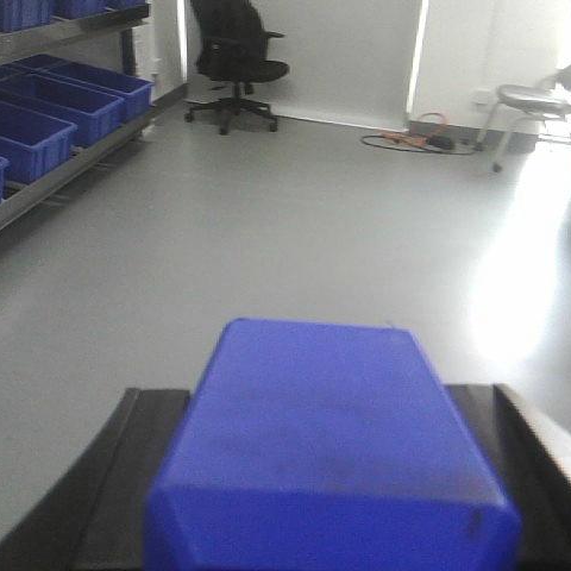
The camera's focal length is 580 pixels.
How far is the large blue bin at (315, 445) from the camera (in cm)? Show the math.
True size ≈ 4.2 cm
Edge pixels: (170, 445), (477, 445)
Size in the image = 477 - 170 = 307 px
Depth = focal length × true size / size in the image = 580 × 4.2 / 307 = 7.9 cm
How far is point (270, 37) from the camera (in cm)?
395.6
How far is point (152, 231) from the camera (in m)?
2.49
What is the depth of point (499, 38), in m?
3.86
